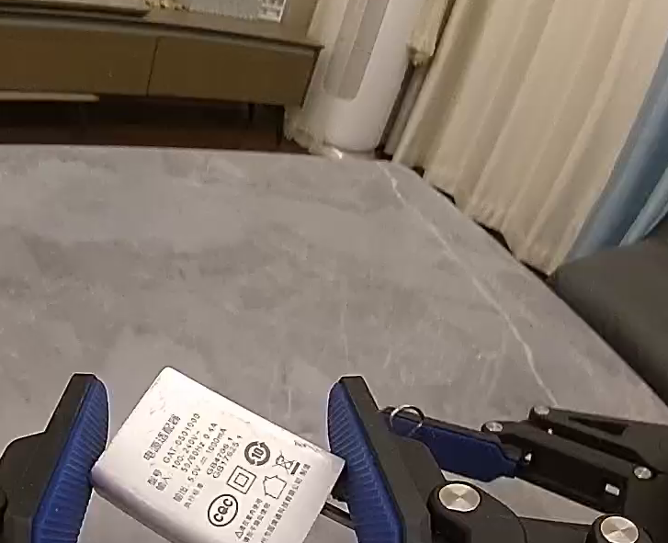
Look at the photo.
- the point at (60,277)–the point at (360,33) distance (cm): 168.9
- true distance the point at (241,107) to the point at (143,478) (cm): 208.4
- estimated depth of the point at (360,33) (cm): 184.4
- point-to-point distance the point at (547,446)–the point at (642,148) (cm): 163.9
